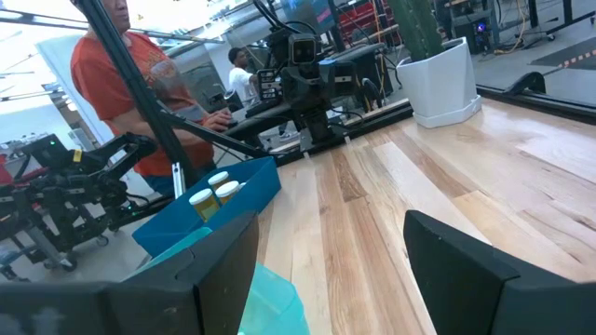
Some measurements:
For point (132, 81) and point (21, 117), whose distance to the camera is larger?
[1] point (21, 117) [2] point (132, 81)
1
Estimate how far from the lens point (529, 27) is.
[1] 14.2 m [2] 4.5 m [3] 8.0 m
2
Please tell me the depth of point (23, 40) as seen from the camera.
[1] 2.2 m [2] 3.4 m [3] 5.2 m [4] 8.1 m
2
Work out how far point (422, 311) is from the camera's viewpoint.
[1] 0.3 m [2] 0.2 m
1
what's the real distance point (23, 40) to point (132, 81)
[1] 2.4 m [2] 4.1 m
2
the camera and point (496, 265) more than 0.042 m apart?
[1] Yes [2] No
1
